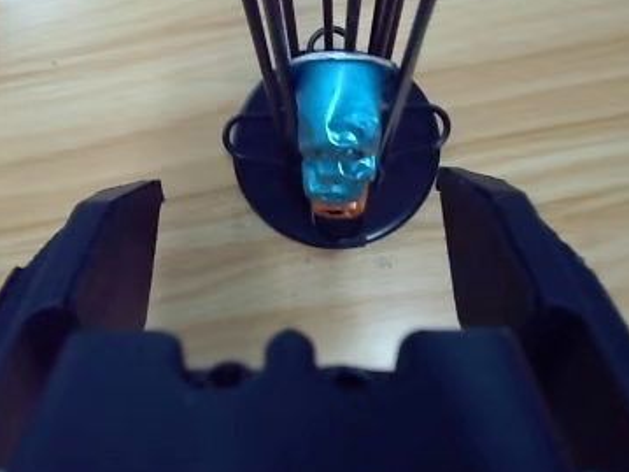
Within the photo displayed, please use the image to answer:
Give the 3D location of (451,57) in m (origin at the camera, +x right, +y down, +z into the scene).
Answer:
(0.076, -0.100, 0.290)

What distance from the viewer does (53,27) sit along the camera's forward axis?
298 millimetres

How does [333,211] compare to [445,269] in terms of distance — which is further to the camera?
[445,269]

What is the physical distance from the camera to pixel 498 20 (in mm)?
293

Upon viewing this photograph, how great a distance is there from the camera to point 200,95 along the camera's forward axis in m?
0.289

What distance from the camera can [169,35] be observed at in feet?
0.969

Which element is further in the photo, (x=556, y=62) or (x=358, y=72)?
(x=556, y=62)

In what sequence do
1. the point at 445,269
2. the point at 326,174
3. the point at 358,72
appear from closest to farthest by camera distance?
the point at 358,72 < the point at 326,174 < the point at 445,269

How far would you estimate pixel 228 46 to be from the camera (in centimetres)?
29.3

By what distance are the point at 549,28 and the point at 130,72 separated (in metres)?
0.238

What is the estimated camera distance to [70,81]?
29.2 cm

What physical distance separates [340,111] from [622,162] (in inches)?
7.73

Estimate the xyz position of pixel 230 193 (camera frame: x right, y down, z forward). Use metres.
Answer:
(-0.046, -0.023, 0.280)

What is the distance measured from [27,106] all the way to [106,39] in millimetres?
60

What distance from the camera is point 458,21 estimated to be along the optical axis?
0.293 meters

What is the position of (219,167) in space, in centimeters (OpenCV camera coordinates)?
(-5.2, -3.8, 28.2)

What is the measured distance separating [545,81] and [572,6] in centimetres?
4.9

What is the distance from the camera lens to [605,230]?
0.273 metres

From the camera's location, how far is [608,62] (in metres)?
0.287

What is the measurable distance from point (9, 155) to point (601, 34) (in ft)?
1.110

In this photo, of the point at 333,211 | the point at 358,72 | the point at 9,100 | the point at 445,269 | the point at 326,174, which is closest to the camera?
the point at 358,72

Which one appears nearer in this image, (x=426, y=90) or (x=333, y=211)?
(x=333, y=211)

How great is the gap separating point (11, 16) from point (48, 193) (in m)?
0.116
